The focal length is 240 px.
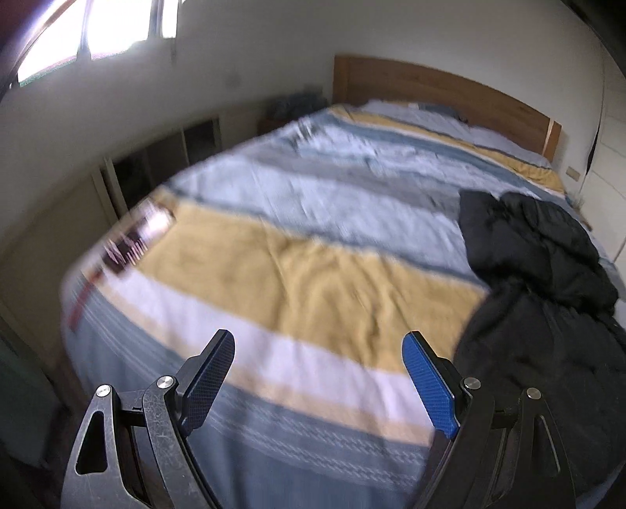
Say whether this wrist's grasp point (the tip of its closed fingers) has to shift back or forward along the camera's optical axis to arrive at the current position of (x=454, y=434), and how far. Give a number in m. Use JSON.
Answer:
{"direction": "back", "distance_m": 0.081}

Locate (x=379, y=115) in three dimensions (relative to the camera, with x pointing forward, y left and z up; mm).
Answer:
(1271, -383, 955)

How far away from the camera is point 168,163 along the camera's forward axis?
1.135 metres

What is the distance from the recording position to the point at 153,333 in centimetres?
23.0

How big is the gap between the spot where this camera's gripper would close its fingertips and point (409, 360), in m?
0.053

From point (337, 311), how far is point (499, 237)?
28.9 centimetres

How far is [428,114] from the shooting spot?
4.023 feet

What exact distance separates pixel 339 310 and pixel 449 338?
0.144m

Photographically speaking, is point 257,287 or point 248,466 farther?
point 257,287

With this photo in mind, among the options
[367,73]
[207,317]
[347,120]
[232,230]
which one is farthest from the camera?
[367,73]

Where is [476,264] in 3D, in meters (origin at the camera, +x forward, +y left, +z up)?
(0.330, -0.255, 0.005)

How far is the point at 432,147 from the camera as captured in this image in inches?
37.15

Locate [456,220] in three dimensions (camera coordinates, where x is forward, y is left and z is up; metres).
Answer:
(0.458, -0.300, 0.101)

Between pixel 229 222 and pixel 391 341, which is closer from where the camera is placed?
pixel 391 341

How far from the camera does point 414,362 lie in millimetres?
93

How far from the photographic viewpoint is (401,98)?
1.379 metres

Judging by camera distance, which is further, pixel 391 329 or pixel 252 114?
pixel 252 114

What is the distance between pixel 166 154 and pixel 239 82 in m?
0.668

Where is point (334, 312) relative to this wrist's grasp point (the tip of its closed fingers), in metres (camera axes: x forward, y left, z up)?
(0.153, -0.019, -0.019)

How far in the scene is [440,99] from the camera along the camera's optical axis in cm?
126.4

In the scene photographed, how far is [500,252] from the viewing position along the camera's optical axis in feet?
0.959

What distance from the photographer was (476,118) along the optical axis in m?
1.223

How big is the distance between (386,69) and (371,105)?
1.275 ft

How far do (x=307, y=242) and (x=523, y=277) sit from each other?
0.349 meters

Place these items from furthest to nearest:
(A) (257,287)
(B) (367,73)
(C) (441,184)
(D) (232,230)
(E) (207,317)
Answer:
(B) (367,73), (C) (441,184), (D) (232,230), (A) (257,287), (E) (207,317)

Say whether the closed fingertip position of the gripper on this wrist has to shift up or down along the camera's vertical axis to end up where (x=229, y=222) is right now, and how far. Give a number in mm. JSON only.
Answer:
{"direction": "up", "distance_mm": 109}

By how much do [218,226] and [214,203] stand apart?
75mm
